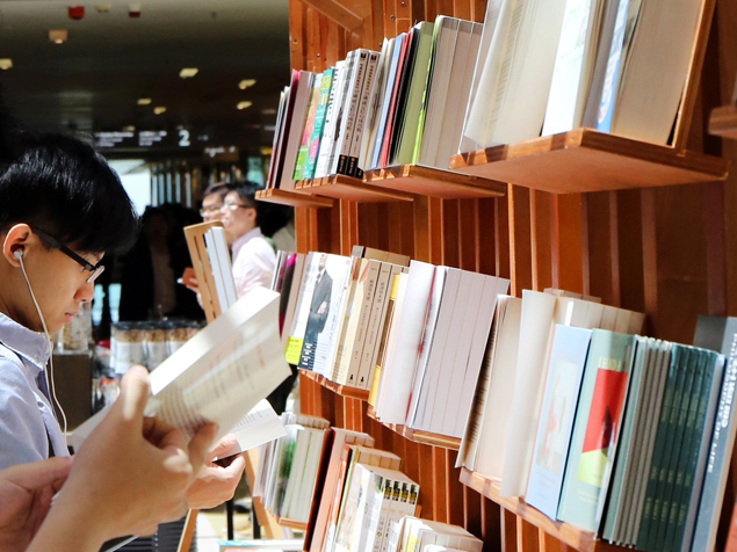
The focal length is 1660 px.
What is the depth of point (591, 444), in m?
2.150
